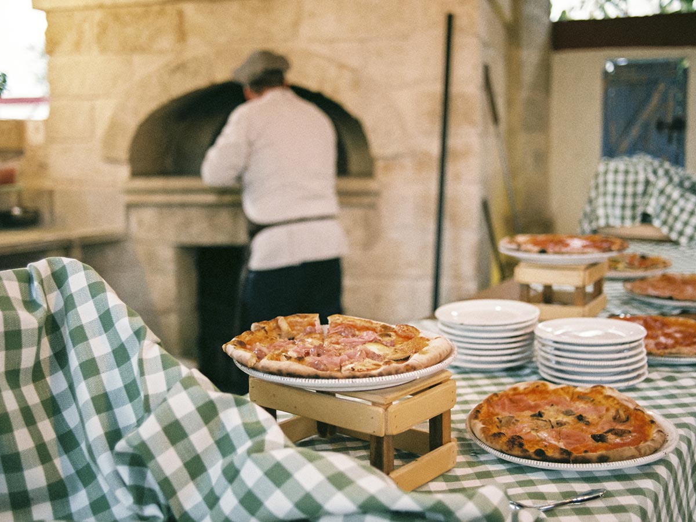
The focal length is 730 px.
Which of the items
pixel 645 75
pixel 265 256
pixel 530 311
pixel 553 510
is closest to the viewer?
pixel 553 510

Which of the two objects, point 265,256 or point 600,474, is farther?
point 265,256

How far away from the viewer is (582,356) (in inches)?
57.8

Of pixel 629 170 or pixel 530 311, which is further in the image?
pixel 629 170

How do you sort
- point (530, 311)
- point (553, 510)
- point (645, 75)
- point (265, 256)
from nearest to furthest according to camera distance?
point (553, 510) < point (530, 311) < point (265, 256) < point (645, 75)

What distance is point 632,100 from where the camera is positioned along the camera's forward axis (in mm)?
5029

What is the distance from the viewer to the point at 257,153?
10.5 feet

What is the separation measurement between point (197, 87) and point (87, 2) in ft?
2.89

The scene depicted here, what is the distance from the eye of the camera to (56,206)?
14.7ft

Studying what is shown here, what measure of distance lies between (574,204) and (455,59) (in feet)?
6.36

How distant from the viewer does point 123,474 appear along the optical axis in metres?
0.91

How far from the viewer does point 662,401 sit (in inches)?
55.1

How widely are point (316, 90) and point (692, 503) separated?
124 inches

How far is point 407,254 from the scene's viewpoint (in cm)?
397

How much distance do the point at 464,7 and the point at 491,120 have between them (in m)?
0.81

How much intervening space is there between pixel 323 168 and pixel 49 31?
2.19 m

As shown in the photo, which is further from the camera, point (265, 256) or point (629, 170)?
point (629, 170)

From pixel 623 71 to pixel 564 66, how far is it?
0.39 metres

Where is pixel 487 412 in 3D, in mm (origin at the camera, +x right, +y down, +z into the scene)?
(237, 257, 1241)

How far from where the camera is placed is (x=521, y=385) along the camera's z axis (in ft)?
4.44

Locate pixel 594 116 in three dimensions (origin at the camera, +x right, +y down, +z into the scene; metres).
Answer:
(1.73, -1.02, 5.14)

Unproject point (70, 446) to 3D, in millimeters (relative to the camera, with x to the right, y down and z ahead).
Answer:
(-369, 247, 971)

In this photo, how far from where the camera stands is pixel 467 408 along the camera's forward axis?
138 centimetres
